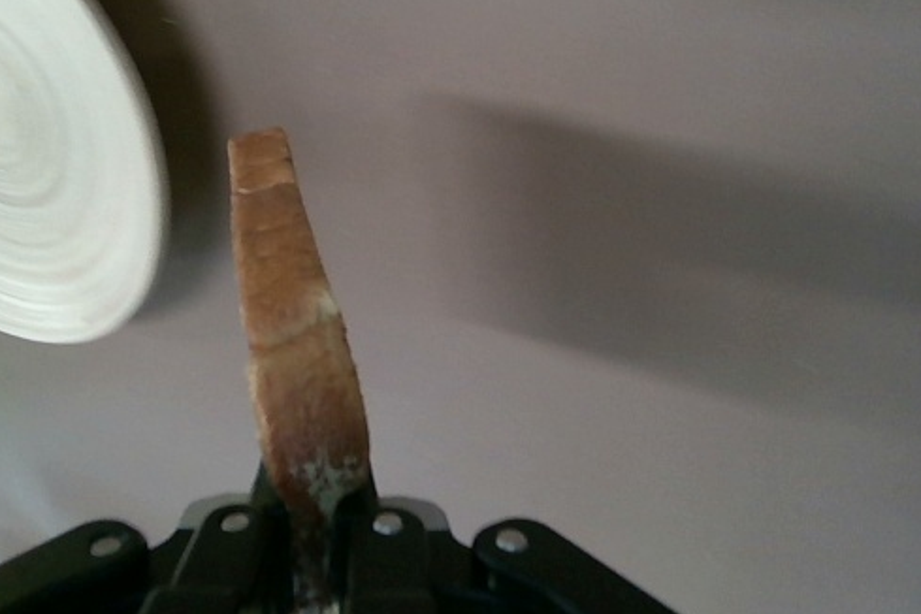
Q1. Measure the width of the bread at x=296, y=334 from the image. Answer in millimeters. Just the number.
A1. 17

